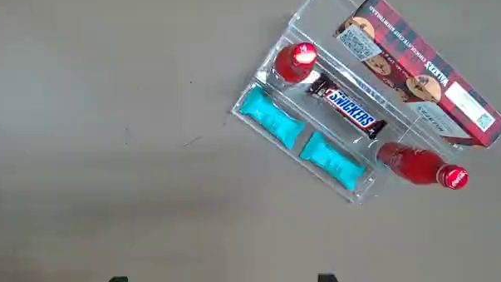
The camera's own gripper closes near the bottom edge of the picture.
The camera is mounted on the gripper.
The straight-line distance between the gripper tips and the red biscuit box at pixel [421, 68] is 36 centimetres.
